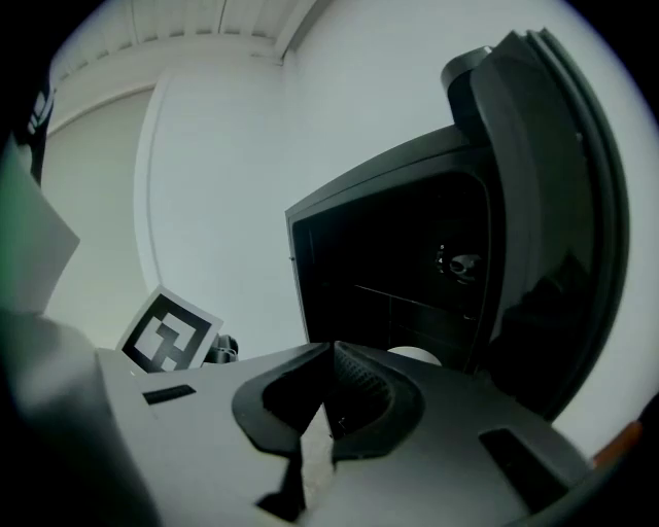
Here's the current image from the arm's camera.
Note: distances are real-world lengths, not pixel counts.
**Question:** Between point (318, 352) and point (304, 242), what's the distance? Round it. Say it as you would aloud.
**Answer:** twenty-eight centimetres

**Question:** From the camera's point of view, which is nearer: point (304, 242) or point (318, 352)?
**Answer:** point (318, 352)

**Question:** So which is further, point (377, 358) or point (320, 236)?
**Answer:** point (320, 236)

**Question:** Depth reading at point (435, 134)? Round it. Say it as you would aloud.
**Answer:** seven centimetres

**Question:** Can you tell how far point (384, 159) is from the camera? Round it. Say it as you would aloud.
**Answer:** twelve centimetres

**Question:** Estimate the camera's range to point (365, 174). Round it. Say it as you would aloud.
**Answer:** fourteen centimetres

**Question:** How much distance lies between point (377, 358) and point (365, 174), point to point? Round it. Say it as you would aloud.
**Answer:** fifteen centimetres

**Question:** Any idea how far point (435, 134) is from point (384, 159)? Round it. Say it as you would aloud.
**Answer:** five centimetres

